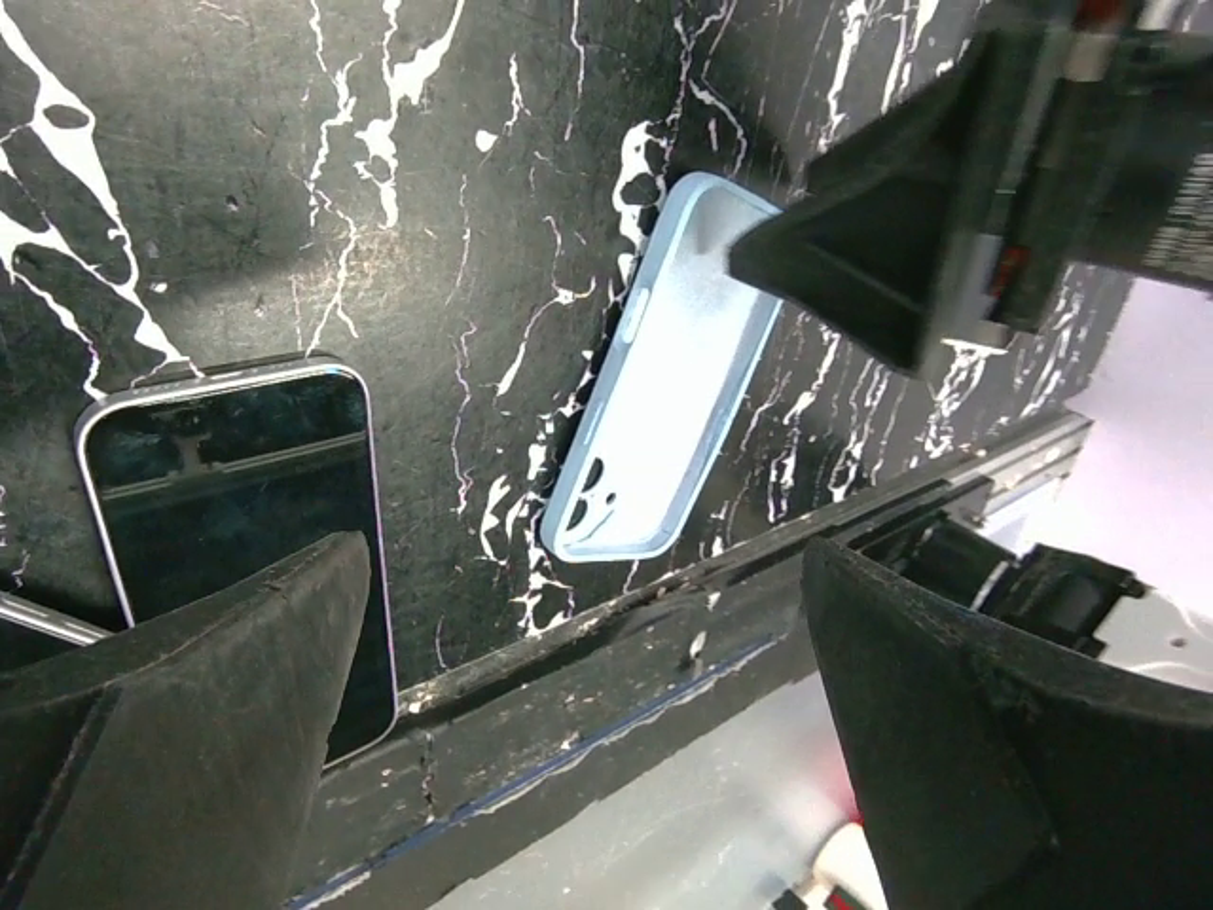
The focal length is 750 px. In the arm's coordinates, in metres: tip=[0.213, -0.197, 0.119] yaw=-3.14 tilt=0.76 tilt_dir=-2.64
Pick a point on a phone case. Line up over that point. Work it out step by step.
Phone case: pixel (692, 330)
Where the gripper would land: (374, 394)
Gap right in the picture ≈ 0.133 m
Gap up in the picture ≈ -0.012 m (measured parallel to the ground, though from here the point appears above the landing spot)
Picture right, in the arm's axes = (cos(yaw), sin(yaw)) = (cos(-3.14), sin(-3.14)) = (-1.000, -0.002)
Picture up, in the arm's axes = (-sin(yaw), cos(yaw)) = (0.002, -1.000)
Move = gap right × picture right + gap up × picture up = 0.133 × (-1.000, -0.002) + (-0.012) × (0.002, -1.000) = (-0.133, 0.012) m
Goal = tip + move = (0.213, -0.197) + (-0.133, 0.012) = (0.080, -0.185) m
Length of the move = √((-0.133)² + 0.012²) = 0.134 m
Lined up already (within 0.02 m)? 0.134 ≥ 0.02, so no
